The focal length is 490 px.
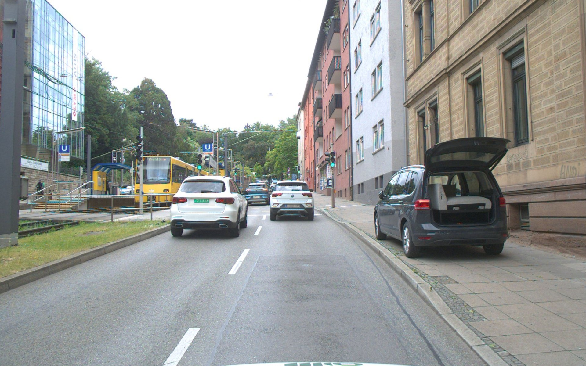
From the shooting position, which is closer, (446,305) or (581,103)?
(446,305)

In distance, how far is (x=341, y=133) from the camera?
40.7 meters

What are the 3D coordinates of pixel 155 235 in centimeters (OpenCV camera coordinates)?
(-389, 143, 1343)

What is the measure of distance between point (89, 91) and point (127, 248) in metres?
58.2

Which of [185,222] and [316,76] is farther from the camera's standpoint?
[316,76]

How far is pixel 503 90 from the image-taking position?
11585 mm

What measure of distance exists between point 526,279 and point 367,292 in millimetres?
2273

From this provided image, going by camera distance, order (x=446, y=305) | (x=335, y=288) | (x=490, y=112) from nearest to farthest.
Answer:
(x=446, y=305), (x=335, y=288), (x=490, y=112)

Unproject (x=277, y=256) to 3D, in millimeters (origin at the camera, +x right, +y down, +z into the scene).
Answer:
(-430, 1542, 10462)

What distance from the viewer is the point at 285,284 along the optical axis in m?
7.52

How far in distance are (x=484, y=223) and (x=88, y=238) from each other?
9087mm

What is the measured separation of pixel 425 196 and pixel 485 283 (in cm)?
213

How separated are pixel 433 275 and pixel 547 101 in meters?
4.67

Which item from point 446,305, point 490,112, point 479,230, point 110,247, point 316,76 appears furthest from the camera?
point 316,76

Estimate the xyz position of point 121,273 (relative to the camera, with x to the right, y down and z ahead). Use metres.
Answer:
(-2.97, 1.50, 8.31)

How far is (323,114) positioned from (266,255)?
40.2m

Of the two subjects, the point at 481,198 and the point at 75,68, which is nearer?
the point at 481,198

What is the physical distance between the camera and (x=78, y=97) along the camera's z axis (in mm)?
58553

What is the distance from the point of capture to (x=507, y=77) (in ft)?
37.9

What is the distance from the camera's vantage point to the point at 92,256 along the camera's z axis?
9.44 metres

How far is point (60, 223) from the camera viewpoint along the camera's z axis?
19.0m

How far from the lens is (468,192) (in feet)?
34.3

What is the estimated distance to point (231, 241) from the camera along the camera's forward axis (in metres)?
12.9
